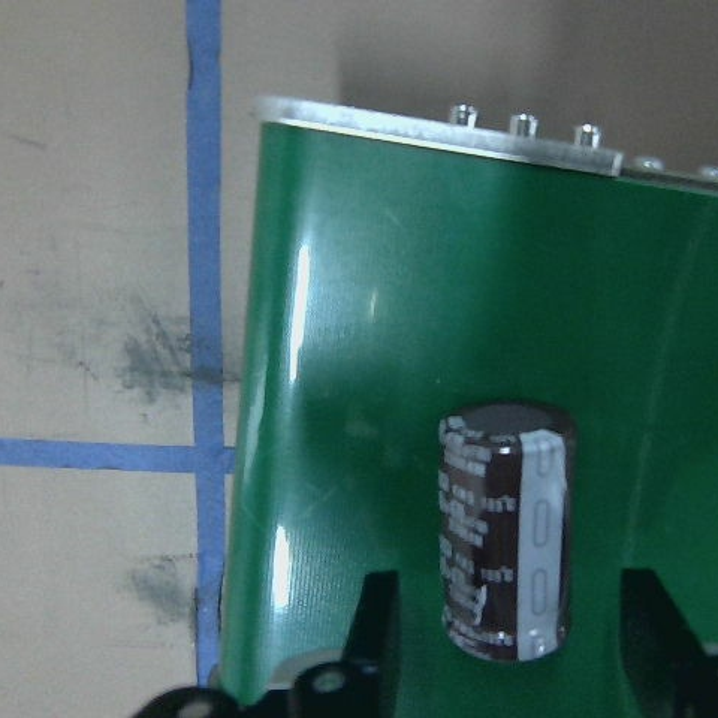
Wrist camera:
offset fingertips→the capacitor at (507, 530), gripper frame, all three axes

Left by 0.0 centimeters, up by 1.9 centimeters, back by 0.1 centimeters

